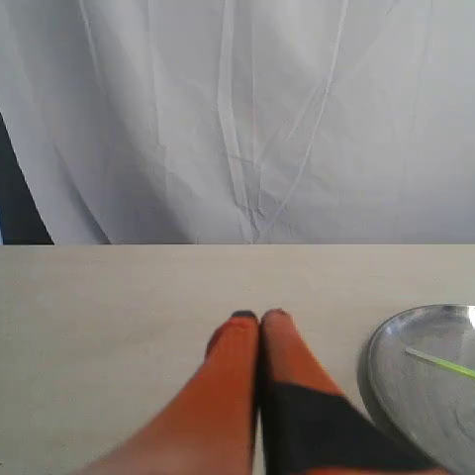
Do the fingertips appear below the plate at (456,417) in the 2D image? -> no
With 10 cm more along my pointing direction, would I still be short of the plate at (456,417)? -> yes
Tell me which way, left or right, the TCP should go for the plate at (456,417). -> right
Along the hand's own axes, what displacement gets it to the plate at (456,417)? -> 16.9 cm to the right, 23.7 cm down, 23.2 cm forward
